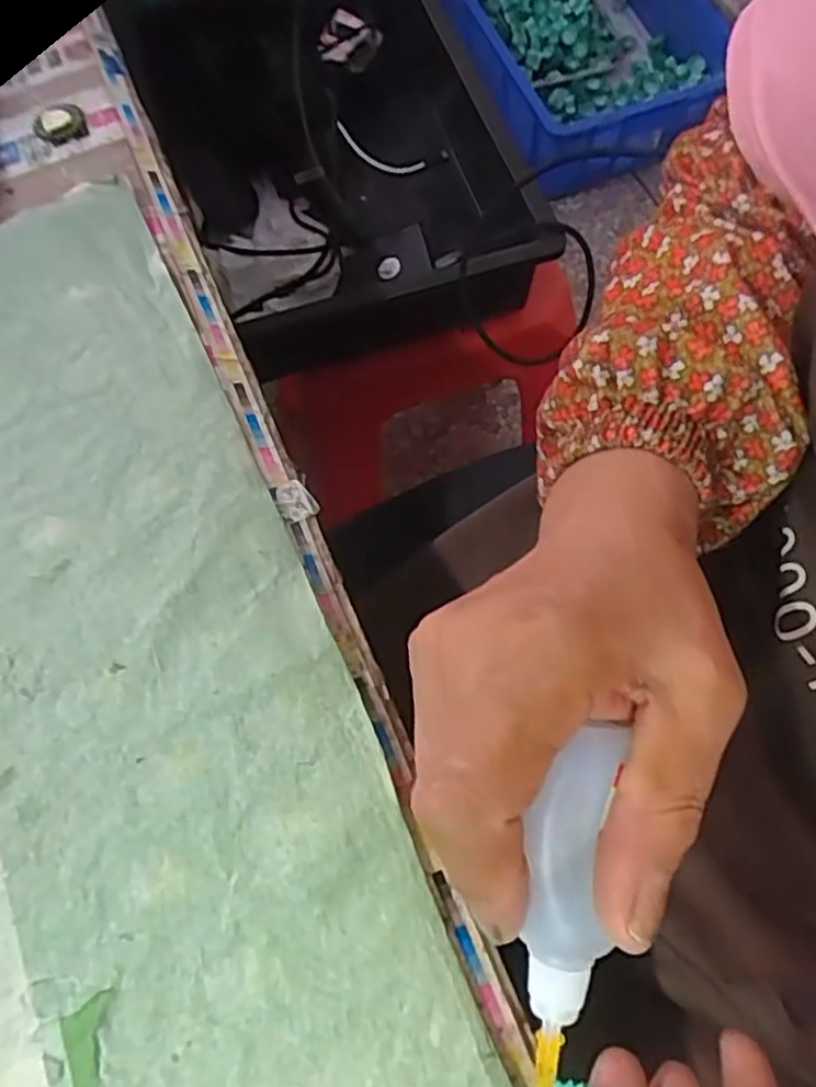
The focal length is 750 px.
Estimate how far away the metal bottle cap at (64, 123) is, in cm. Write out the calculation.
Endpoints: (33, 126), (88, 126)
True size ≈ 3.1 cm
Size in the image = 88 - 33 = 55 px
Depth = focal length × true size / size in the image = 750 × 3.1 / 55 = 42.3 cm
